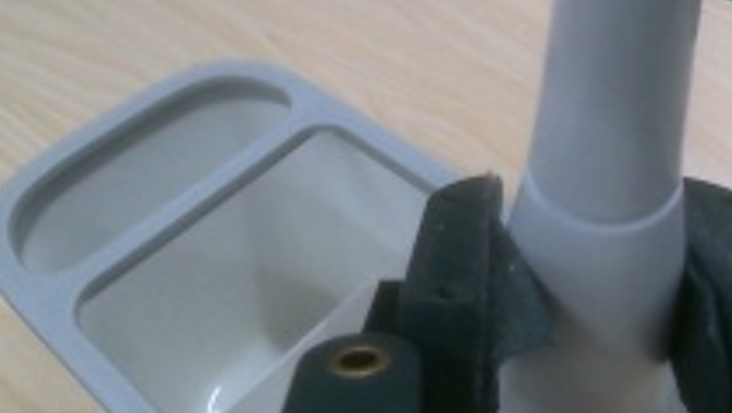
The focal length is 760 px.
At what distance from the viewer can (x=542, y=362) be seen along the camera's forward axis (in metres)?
0.090

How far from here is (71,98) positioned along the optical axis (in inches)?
14.70

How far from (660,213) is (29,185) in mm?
143

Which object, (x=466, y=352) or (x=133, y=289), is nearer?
(x=466, y=352)

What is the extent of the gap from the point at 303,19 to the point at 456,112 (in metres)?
0.105

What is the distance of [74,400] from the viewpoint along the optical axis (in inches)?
10.78

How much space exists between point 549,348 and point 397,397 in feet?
0.098

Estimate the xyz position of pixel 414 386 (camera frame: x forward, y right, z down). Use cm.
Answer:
(6.7, 0.4, 1.6)

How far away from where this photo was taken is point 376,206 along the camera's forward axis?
0.193 metres

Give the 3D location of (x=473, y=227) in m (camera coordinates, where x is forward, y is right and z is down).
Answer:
(0.087, 0.013, 0.002)

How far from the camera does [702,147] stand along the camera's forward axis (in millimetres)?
300

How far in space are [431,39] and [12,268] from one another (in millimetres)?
246

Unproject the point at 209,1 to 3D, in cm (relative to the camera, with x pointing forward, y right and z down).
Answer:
(40.9, -7.8, -10.6)

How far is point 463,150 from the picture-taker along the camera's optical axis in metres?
0.319

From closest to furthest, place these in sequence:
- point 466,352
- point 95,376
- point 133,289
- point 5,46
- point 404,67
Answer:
point 466,352 → point 95,376 → point 133,289 → point 404,67 → point 5,46

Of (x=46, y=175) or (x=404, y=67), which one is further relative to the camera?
(x=404, y=67)

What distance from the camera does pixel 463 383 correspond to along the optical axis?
73mm

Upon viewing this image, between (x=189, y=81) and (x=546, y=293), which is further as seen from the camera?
(x=189, y=81)

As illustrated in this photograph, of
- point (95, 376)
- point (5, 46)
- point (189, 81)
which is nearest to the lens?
point (95, 376)

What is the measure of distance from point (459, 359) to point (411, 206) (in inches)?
4.21

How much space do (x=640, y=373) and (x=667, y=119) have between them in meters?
0.033

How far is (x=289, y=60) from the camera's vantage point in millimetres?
371

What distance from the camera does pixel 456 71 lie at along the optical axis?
351mm
